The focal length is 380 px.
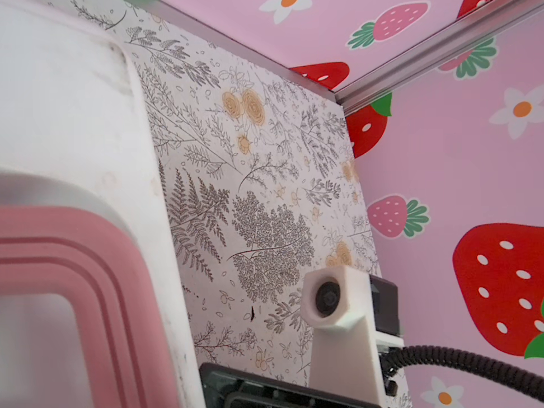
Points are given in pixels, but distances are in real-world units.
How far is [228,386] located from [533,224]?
0.580m

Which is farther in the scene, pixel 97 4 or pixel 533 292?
pixel 533 292

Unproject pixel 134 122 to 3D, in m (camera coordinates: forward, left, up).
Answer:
(0.123, 0.046, 0.025)

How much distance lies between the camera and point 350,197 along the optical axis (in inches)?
23.59

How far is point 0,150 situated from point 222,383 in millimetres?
100

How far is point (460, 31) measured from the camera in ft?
2.091

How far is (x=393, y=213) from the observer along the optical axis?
2.249 feet

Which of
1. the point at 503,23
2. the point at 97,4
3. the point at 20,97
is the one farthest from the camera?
the point at 503,23

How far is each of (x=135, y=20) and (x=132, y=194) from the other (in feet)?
0.869

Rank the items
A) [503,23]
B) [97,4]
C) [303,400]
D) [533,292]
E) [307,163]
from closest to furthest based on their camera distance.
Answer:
1. [303,400]
2. [97,4]
3. [307,163]
4. [533,292]
5. [503,23]

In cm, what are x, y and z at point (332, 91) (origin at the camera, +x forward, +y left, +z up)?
(70.8, -9.2, 17.1)

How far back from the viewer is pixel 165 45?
1.143 ft

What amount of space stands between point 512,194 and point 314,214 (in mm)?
295

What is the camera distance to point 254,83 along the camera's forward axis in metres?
0.458

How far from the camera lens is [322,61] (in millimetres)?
611

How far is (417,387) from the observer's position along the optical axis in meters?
0.641

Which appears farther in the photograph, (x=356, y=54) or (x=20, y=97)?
(x=356, y=54)

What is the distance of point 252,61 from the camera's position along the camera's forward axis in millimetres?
490

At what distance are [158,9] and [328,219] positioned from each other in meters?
0.301

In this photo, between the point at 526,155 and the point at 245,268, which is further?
the point at 526,155

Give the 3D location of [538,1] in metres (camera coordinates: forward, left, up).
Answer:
(0.598, -0.321, 0.226)

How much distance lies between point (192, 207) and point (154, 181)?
0.648ft

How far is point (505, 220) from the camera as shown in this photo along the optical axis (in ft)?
1.984
